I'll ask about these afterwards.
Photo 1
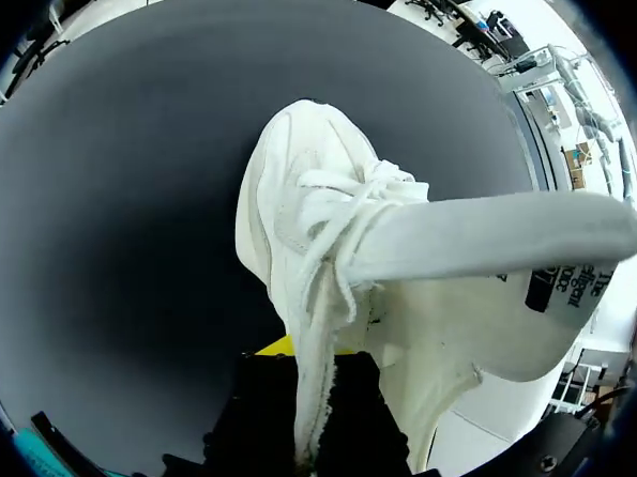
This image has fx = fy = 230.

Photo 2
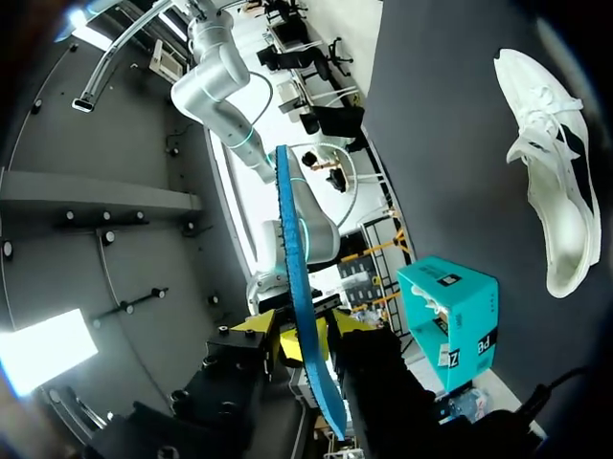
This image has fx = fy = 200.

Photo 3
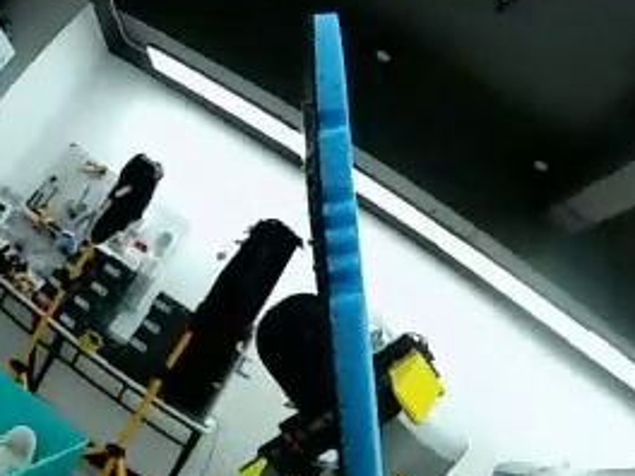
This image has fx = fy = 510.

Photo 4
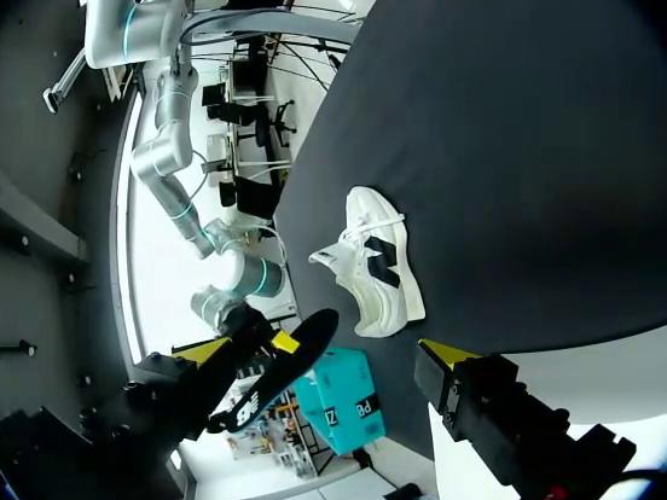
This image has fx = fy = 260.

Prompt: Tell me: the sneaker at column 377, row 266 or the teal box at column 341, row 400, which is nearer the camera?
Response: sneaker

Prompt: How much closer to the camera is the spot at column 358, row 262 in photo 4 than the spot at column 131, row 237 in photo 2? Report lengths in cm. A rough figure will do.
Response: 133

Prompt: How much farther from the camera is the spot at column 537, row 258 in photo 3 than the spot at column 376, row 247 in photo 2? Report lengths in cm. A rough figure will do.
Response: 87

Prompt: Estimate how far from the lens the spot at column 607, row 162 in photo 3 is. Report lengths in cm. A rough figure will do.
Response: 254

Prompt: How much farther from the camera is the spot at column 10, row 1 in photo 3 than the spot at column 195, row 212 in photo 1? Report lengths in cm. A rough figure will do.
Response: 285

